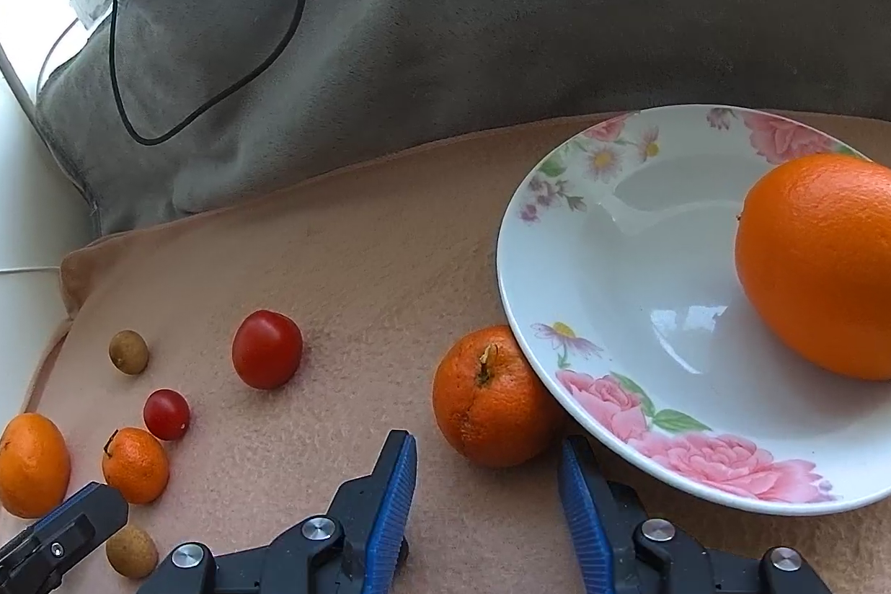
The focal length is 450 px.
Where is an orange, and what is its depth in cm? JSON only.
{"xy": [497, 412], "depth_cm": 11.4}
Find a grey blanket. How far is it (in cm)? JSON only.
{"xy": [465, 2], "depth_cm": 15.7}
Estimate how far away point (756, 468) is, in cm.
8.8
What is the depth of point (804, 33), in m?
0.14
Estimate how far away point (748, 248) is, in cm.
11.0
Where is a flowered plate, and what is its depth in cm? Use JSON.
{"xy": [625, 305], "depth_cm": 14.5}
